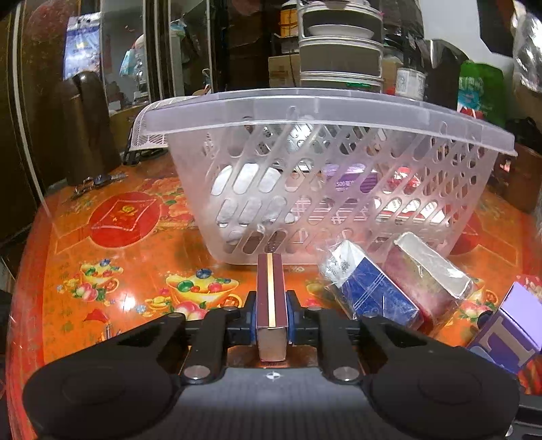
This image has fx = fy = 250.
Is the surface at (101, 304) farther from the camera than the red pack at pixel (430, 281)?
yes
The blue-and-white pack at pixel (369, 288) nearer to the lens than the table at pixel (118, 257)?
yes
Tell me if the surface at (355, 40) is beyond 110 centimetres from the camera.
no
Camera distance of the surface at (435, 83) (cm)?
38.3
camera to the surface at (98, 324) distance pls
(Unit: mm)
158
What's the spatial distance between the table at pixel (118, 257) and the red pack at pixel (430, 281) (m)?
0.269
